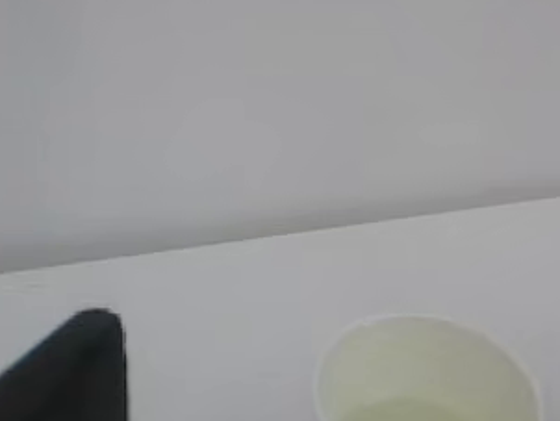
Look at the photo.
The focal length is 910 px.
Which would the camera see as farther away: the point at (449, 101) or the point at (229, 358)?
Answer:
The point at (449, 101)
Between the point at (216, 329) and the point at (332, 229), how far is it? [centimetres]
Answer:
Roughly 12.0 cm
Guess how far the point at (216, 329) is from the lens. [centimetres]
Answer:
Roughly 52.5 cm
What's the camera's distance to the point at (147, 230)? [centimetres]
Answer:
Roughly 59.8 cm
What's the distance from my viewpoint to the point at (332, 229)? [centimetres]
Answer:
Roughly 60.7 cm
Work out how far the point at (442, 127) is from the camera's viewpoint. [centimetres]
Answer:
Roughly 60.5 cm
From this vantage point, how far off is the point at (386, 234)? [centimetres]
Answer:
Roughly 60.5 cm
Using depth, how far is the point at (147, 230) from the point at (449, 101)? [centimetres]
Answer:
Roughly 21.4 cm
